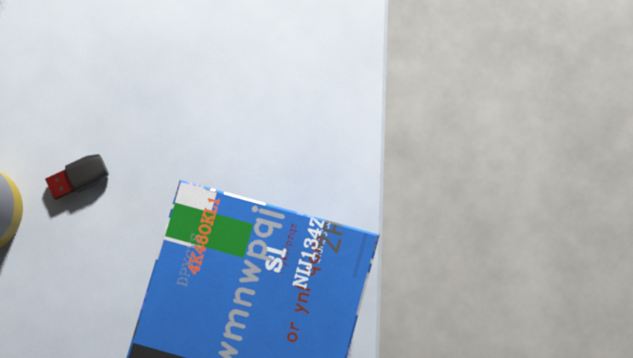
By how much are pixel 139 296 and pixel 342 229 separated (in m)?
0.21

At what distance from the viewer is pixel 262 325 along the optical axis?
31.3cm

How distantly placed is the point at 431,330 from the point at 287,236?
0.84 m

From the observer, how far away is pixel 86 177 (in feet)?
1.63

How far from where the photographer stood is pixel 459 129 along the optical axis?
1165 millimetres

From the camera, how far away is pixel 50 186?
1.633 feet

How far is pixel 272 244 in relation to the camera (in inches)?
12.46

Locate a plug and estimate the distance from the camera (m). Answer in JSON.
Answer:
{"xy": [78, 176], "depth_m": 0.496}

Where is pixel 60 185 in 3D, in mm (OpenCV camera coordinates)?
(-133, 3, 498)

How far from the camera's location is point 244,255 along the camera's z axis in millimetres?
316

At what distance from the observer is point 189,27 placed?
1.698 ft

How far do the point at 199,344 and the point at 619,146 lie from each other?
94.7 centimetres

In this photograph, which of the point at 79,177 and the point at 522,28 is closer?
the point at 79,177

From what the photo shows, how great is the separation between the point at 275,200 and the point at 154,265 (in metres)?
0.19

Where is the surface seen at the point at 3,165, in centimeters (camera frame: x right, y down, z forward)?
(-16.6, -0.7, 50.7)

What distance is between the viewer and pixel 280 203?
1.652 ft

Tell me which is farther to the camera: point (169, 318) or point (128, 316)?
point (128, 316)

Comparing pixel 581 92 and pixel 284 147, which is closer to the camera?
pixel 284 147
